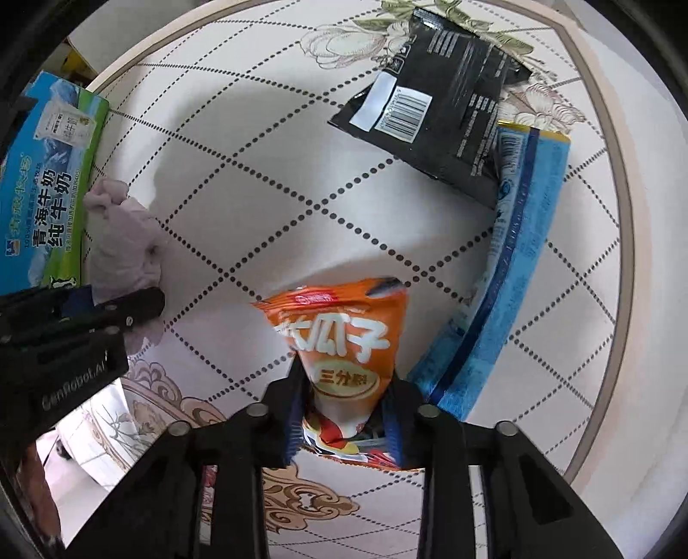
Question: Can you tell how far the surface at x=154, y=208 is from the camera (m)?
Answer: 0.141 m.

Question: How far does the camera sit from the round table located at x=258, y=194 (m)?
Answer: 0.131 m.

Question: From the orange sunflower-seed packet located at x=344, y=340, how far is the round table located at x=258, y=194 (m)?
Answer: 0.093 m.

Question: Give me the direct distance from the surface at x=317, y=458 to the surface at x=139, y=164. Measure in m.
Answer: 0.245 m.

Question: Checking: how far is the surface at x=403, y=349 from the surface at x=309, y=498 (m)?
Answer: 0.140 m.

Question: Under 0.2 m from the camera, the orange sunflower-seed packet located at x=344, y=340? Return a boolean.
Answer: True

